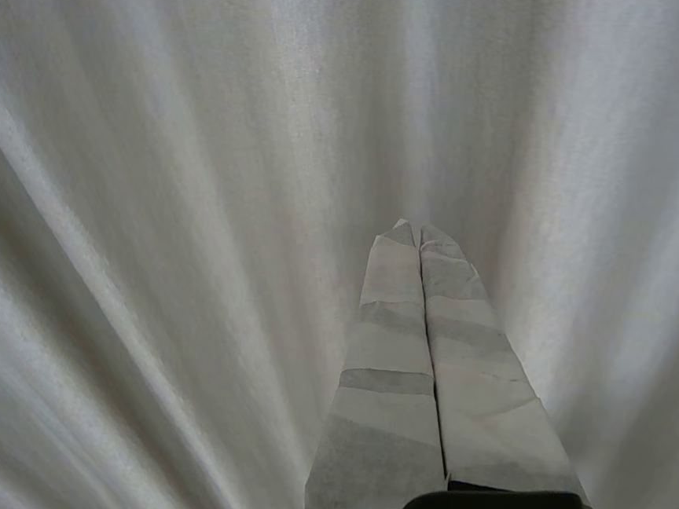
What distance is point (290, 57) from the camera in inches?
6.32

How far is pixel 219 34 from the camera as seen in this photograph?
15.8 centimetres

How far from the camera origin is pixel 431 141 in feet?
0.578

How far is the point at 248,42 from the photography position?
159 mm

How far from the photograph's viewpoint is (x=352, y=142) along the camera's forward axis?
0.176 m

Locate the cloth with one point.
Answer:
[104,218]

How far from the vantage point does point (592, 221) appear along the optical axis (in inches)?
7.47

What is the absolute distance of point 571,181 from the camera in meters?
0.181
